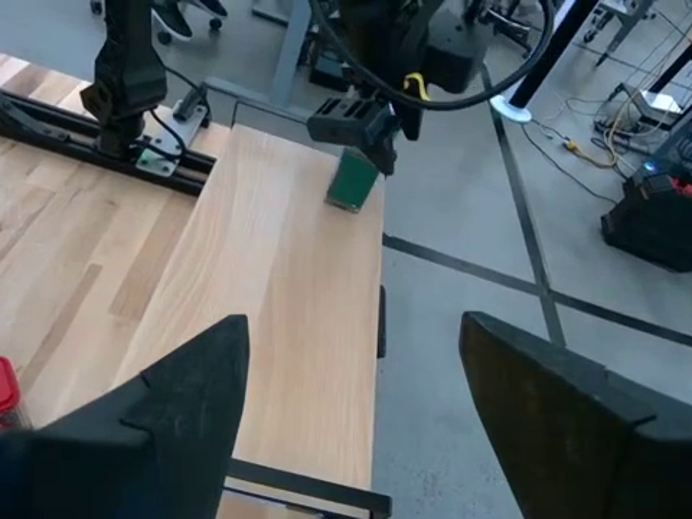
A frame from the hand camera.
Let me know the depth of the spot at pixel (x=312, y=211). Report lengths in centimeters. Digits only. 51.1
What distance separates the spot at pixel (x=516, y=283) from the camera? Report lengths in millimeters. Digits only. 2053
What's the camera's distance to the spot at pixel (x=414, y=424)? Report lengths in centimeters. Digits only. 144.5
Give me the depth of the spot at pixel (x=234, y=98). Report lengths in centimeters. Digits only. 228.3
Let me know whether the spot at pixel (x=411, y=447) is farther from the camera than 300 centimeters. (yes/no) No.
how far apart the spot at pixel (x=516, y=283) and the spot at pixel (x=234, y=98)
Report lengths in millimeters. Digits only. 1582
